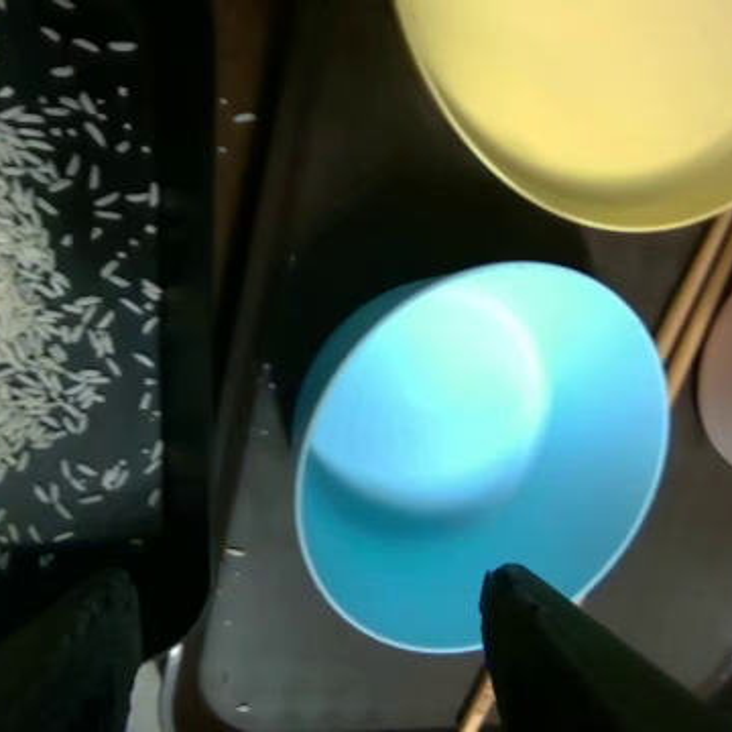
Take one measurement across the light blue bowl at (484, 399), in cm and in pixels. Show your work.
Real size ≈ 11.4 cm
Edge pixels: (300, 461), (664, 453)
Size in pixels = √((664 - 300)² + (461 - 453)²) = 364 px
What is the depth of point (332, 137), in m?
0.197
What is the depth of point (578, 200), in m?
0.216
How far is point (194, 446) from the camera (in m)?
0.185
